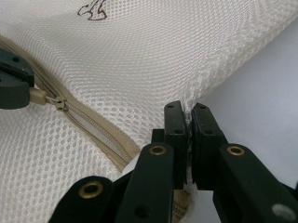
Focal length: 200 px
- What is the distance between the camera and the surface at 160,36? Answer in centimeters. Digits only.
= 17.3
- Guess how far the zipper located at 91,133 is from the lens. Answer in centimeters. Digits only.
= 10.7
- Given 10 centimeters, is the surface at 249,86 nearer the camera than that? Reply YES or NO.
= NO
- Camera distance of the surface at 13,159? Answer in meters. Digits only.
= 0.116
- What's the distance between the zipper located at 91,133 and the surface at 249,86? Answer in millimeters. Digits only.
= 114
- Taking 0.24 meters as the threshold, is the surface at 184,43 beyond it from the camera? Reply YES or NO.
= NO
